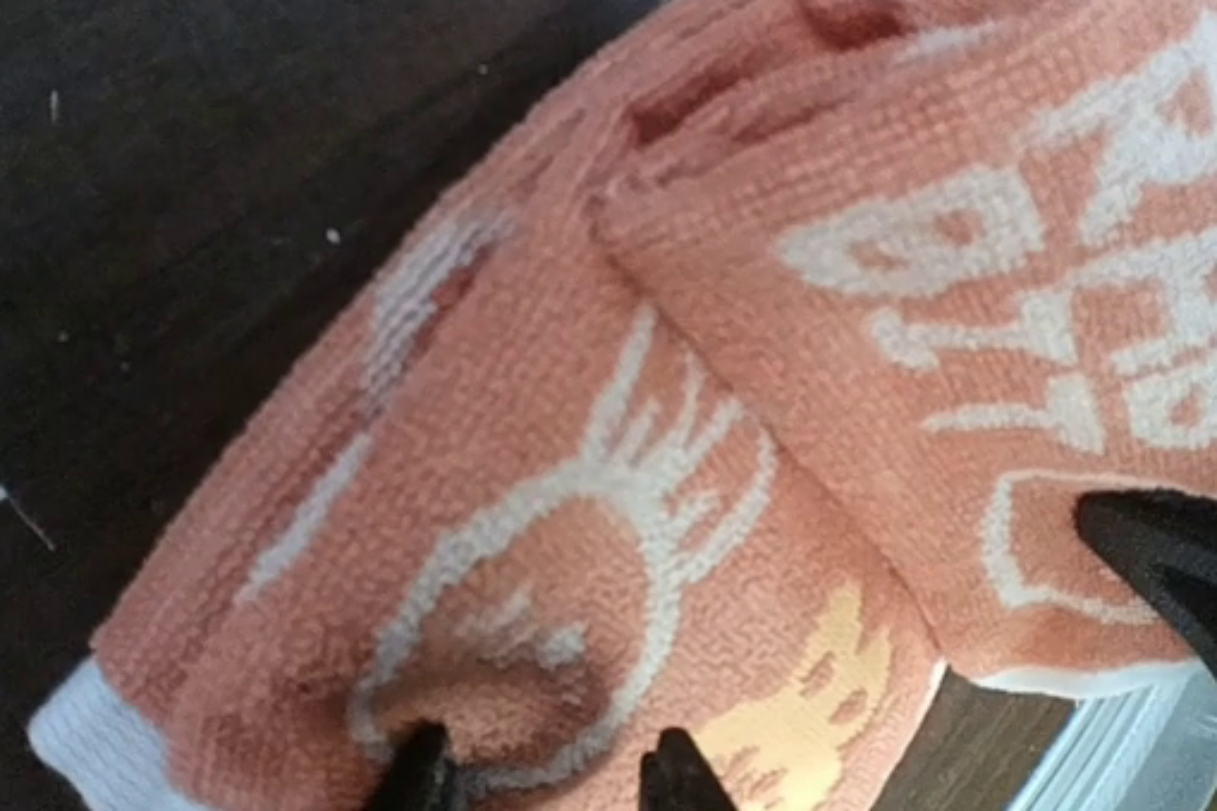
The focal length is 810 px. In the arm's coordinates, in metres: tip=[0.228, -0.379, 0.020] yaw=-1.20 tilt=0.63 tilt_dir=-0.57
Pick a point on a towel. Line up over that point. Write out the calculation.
Towel: at (706, 429)
Going straight down, the gripper lands at: (552, 764)
Gap right in the image ≈ 0.017 m
Gap up in the image ≈ 0.043 m
Image right, in the arm's axes = (cos(yaw), sin(yaw)) = (cos(-1.20), sin(-1.20)) = (0.362, -0.932)
Image up, in the arm's axes = (-sin(yaw), cos(yaw)) = (0.932, 0.362)
Move = gap right × image right + gap up × image up = 0.017 × (0.362, -0.932) + 0.043 × (0.932, 0.362) = (0.046, 0.000) m
Goal = tip + move = (0.228, -0.379) + (0.046, 0.000) = (0.274, -0.379) m
Length of the move = √(0.046² + 0.000²) = 0.046 m
Lined up to begin with (within 0.02 m)? 0.046 ≥ 0.02, so no
